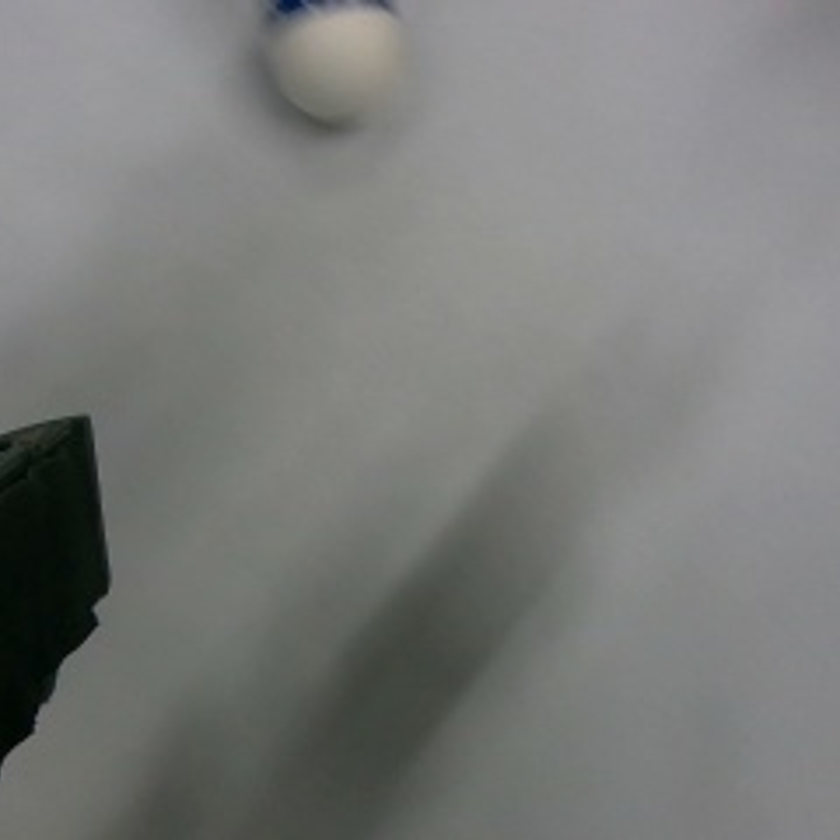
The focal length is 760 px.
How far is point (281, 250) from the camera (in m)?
0.159
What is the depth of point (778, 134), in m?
0.173
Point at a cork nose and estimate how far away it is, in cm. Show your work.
Pixel: (334, 57)
Edge pixels: (267, 64), (404, 64)
Size in pixels = 404 - 267 = 137 px
Physical size ~ 2.7 cm
Depth = focal length * physical size / size in pixels = 760 * 2.7 / 137 = 15.0 cm
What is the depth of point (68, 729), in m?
0.145
